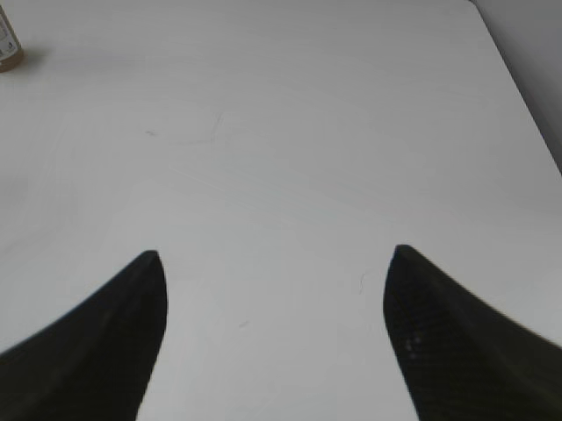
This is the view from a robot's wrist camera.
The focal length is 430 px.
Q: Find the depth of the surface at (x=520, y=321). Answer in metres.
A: 0.331 metres.
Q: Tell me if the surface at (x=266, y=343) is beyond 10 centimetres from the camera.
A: Yes.
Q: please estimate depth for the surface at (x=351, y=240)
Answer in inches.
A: 14.6 inches.
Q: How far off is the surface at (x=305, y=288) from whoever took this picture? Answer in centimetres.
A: 34.3 centimetres.
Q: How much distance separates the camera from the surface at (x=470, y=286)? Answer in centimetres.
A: 34.7 centimetres.
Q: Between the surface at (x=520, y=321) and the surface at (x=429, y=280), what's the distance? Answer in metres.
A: 0.285 metres.
